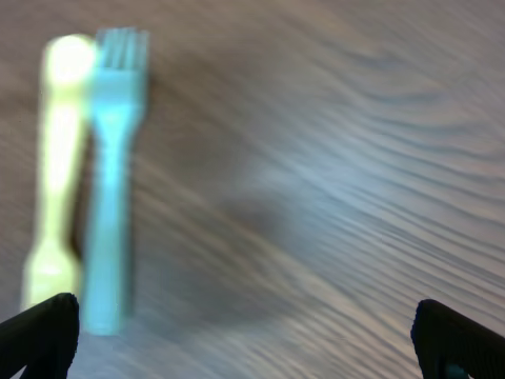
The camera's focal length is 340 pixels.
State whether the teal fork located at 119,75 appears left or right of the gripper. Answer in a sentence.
It's left for the teal fork located at 119,75.
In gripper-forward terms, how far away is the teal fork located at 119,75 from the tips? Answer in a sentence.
It's 104 millimeters.
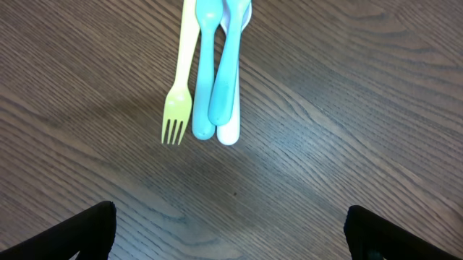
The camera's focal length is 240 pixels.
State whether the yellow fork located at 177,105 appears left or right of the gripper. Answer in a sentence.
It's left for the yellow fork located at 177,105.
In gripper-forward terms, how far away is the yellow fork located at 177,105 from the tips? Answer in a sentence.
It's 140 millimeters.
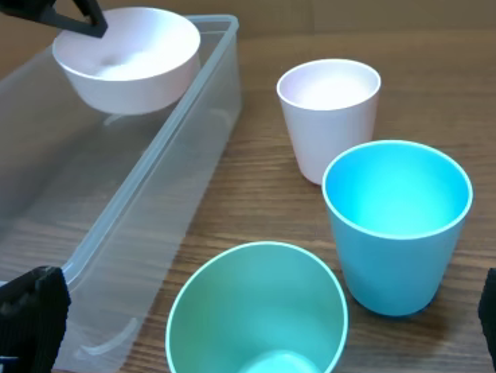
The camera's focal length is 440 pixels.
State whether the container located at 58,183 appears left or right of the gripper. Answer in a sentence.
It's left for the container located at 58,183.
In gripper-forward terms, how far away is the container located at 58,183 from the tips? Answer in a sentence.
It's 280 millimeters.
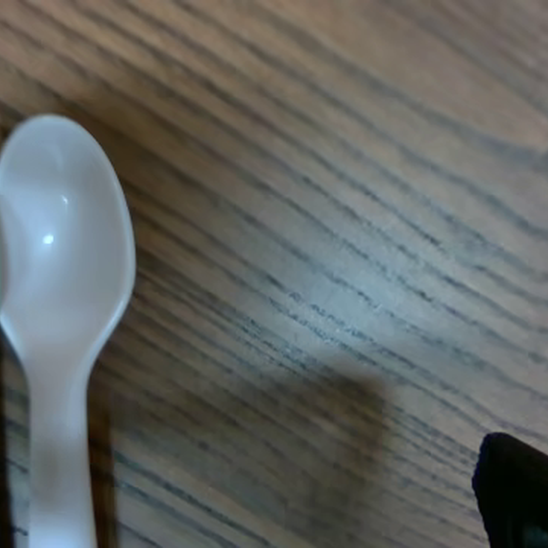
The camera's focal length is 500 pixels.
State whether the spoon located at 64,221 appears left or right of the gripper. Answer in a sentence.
It's left for the spoon located at 64,221.
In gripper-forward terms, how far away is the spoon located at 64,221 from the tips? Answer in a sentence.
It's 31 millimeters.
